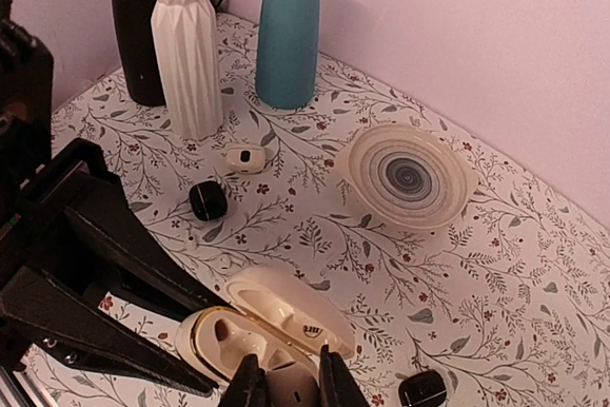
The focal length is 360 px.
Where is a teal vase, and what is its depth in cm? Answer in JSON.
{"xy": [291, 0], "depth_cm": 41.5}
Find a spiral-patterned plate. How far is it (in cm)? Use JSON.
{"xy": [408, 177], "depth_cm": 49.7}
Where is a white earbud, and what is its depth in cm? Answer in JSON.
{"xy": [291, 383], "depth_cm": 8.2}
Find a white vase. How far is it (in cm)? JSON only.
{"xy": [183, 16], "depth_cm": 36.1}
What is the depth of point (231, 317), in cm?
10.9
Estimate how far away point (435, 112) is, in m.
0.601
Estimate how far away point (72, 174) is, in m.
0.128
